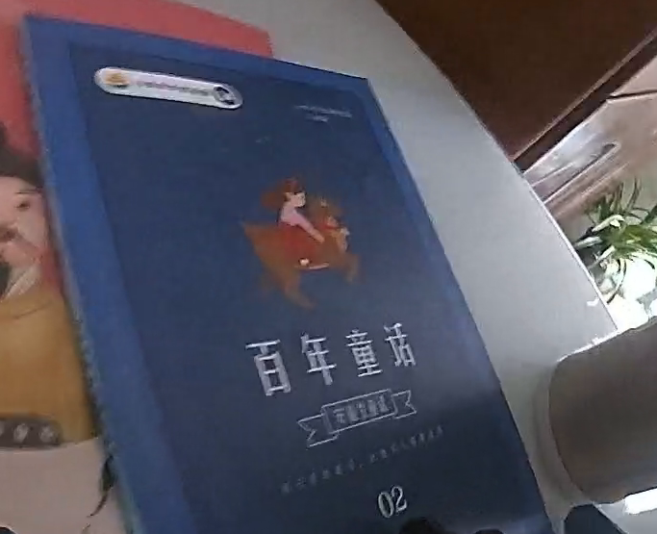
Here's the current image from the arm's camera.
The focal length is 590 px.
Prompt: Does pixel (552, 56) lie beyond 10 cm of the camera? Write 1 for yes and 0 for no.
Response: 1

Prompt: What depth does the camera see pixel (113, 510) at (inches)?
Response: Close to 4.7 in.

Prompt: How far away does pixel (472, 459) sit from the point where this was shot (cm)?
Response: Estimated at 19.9 cm.

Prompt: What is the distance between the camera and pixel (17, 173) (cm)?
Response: Depth: 14.2 cm.

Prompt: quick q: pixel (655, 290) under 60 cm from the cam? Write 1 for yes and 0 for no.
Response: 0

